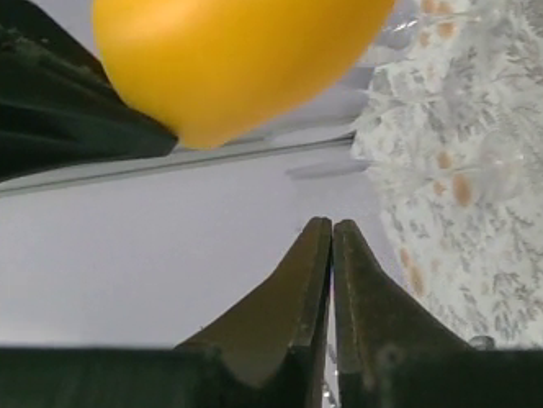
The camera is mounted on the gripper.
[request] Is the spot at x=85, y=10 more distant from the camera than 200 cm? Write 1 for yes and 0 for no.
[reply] 0
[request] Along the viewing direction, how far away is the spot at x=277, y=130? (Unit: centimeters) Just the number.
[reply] 99.9
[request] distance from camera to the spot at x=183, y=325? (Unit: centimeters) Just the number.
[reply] 84.2
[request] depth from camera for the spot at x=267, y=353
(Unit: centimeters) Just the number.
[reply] 7.6
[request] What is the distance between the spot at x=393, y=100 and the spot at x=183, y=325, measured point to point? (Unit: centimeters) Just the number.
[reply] 39.3
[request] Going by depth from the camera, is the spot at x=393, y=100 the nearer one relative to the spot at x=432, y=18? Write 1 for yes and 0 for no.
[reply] 0
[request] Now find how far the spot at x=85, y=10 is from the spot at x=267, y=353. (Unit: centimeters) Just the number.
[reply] 72.9
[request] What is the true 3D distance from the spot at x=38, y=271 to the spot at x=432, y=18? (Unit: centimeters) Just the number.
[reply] 59.0
